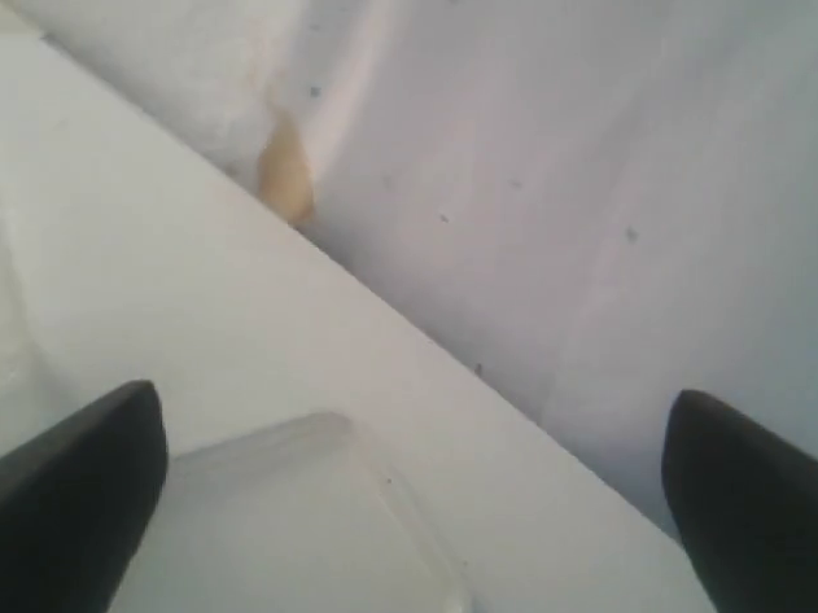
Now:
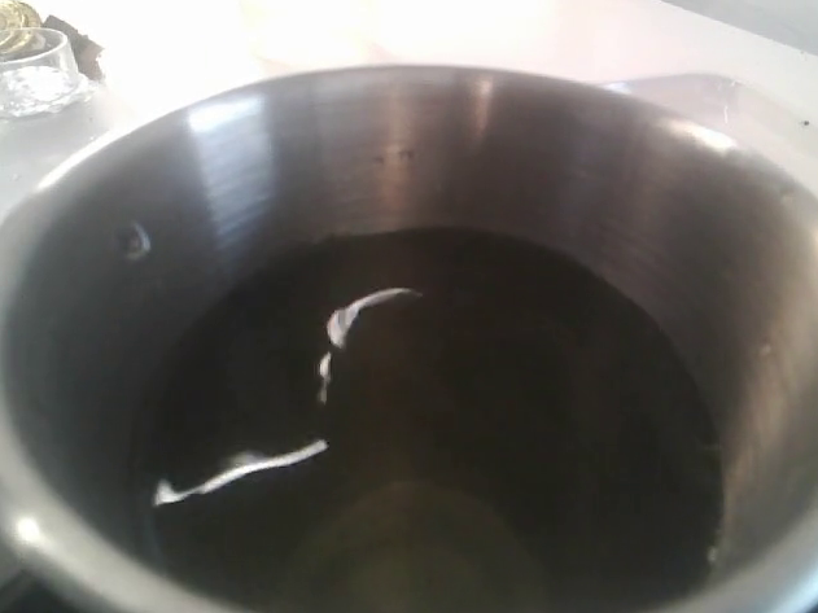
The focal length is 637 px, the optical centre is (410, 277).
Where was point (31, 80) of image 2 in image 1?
out of view
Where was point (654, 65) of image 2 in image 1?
[316, 382]
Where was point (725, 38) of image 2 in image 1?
[388, 330]
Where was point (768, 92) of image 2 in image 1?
[398, 422]
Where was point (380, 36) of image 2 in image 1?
[60, 345]
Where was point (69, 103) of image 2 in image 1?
out of view
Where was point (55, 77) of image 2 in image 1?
out of view
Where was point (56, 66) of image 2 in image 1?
out of view
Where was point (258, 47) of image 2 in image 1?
out of view
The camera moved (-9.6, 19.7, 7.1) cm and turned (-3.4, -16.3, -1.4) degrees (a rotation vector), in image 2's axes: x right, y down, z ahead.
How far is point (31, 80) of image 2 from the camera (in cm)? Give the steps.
Same point in image 1: out of view, so can't triangulate
Estimated depth ≈ 24.6 cm
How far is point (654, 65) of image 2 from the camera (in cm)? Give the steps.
Same point in image 1: (316, 382)
Lens distortion: small
With the camera's turn undone = (316, 382) rotated by (3.4, 16.3, 1.4) degrees = (496, 343)
Parallax in y = 343 - 65 = 278 px
Pixels from centre = 343 - 277 = 66 px
Depth = (focal length × move down - pixels from centre × move ahead) / parallax = (637 × 19.7 - 66 × 7.1) / 278 = (12548.9 - 468.6) / 278 = 12080.3 / 278 = 43.5 cm
